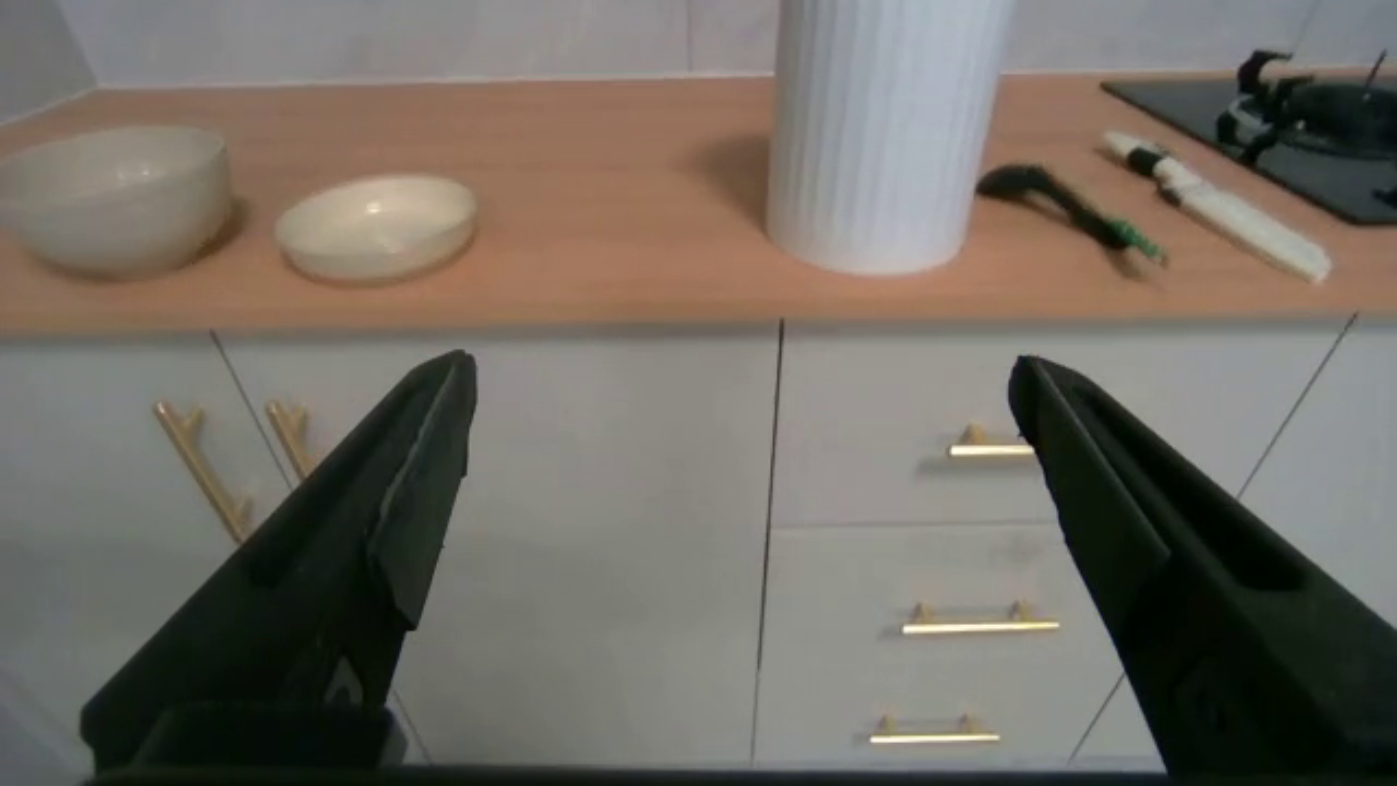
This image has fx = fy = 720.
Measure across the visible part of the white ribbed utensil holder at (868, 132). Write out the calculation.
True size ≈ 12.7 cm
Edge pixels: (775, 126), (984, 140)
Apparent size = √((984 − 775)² + (140 − 126)²) = 209 px
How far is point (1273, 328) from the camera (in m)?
0.480
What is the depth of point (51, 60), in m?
0.813
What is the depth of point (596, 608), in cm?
68.0
